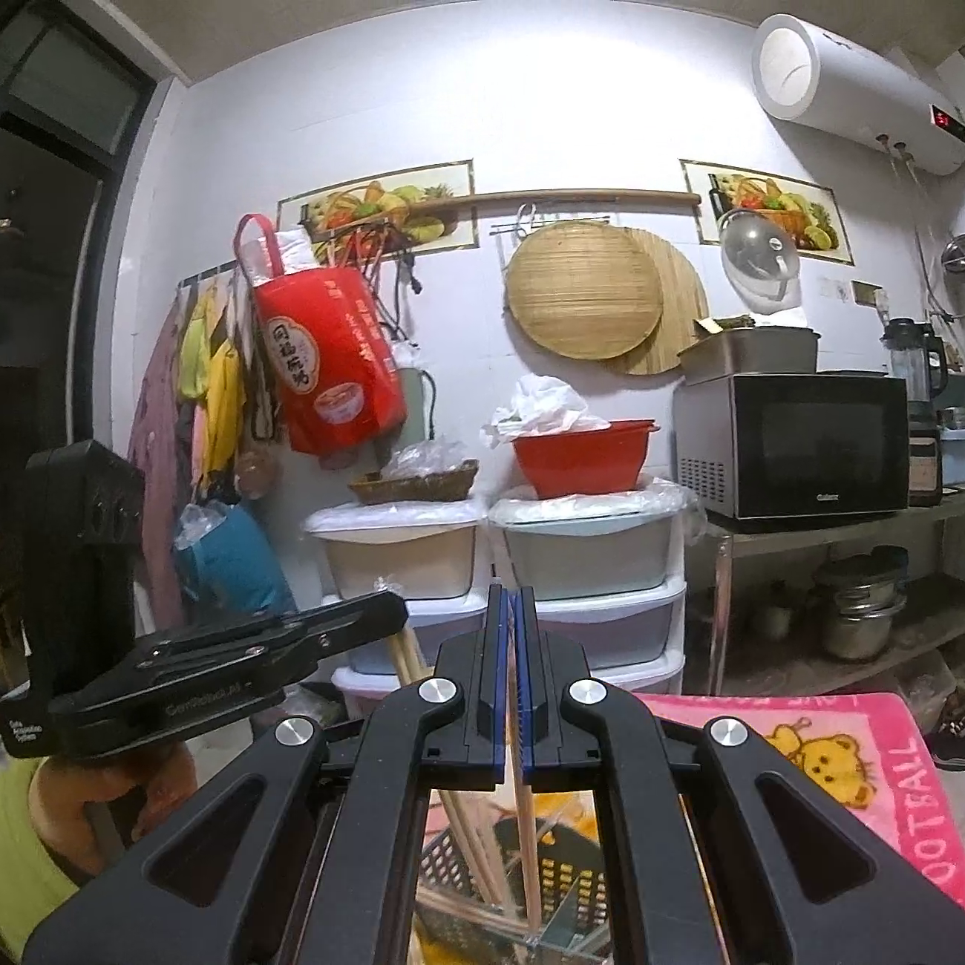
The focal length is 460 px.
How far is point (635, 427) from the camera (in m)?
0.766
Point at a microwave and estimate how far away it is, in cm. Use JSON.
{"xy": [763, 447], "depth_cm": 71.1}
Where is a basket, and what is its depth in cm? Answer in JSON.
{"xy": [437, 487], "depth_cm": 83.4}
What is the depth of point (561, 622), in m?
0.796
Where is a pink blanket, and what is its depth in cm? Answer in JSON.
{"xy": [808, 735], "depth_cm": 44.8}
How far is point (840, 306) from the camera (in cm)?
102.8
